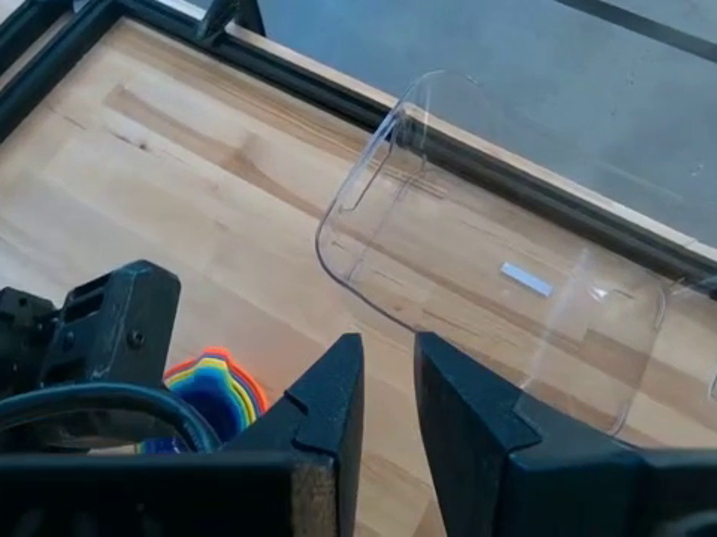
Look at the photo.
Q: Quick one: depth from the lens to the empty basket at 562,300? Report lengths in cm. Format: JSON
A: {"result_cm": 38.3}
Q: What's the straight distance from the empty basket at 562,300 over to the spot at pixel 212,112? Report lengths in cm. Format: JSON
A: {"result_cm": 34.5}
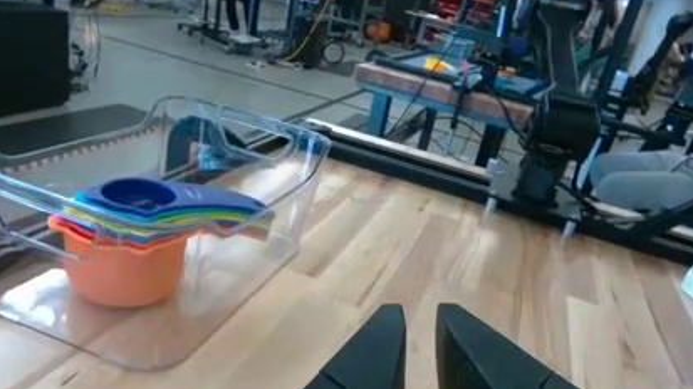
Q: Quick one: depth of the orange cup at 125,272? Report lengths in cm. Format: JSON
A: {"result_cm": 36.6}
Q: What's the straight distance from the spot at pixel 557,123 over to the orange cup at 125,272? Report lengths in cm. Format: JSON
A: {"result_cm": 53.4}
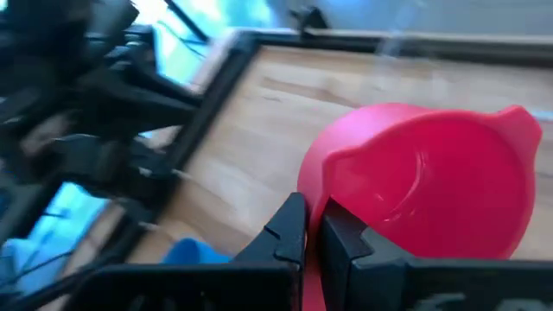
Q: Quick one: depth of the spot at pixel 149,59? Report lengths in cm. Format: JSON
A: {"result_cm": 26.0}
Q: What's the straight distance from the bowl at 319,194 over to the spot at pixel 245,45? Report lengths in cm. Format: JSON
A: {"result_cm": 57.7}
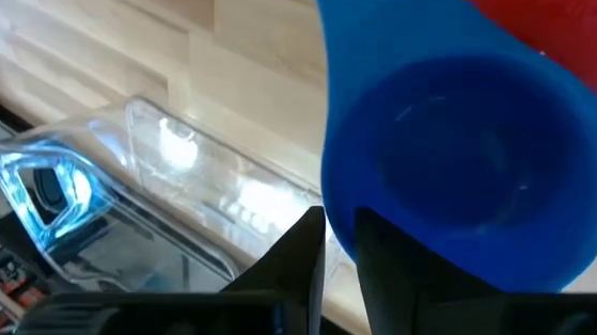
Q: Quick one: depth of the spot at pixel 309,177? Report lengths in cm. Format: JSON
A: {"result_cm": 25.1}
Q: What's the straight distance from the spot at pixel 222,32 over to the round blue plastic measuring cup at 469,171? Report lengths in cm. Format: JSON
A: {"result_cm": 17.0}
